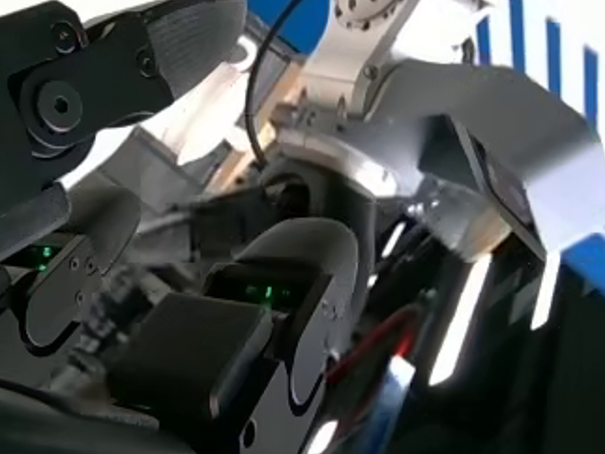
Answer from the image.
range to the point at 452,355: 13.3 ft.
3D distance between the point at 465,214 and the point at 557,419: 6.8 ft.
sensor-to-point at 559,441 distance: 10.2 ft.
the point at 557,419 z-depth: 10.5 ft.
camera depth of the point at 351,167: 1.1 ft.
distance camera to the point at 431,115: 1.0 ft.
